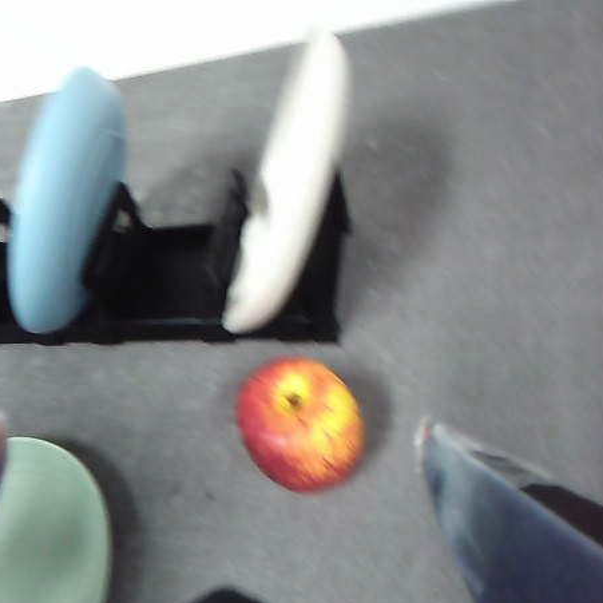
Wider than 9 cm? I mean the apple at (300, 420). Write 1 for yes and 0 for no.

0

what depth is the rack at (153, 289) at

50.9 cm

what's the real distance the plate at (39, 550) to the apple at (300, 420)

20.4 cm

